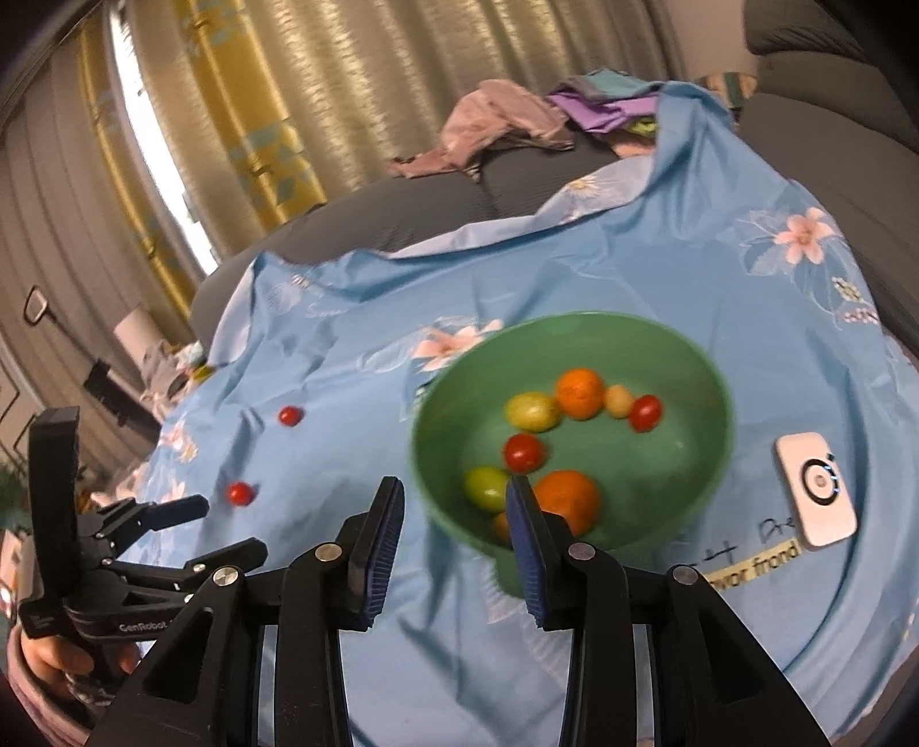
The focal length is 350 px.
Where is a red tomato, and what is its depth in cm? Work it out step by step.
Location: (524, 452)
Edges: (504, 462), (541, 443)
Apparent size = sqrt((541 - 504)**2 + (462 - 443)**2) = 42 px
True size ~ 3.0 cm
Distance from the camera = focal length * true size / apparent size = 350 * 3.0 / 42 = 25.0 cm
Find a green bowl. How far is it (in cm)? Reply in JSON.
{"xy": [655, 478], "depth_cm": 21.6}
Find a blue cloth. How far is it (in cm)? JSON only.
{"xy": [713, 247], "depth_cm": 41.6}
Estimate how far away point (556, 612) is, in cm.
6.4
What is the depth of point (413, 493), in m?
0.25
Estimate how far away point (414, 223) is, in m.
0.61
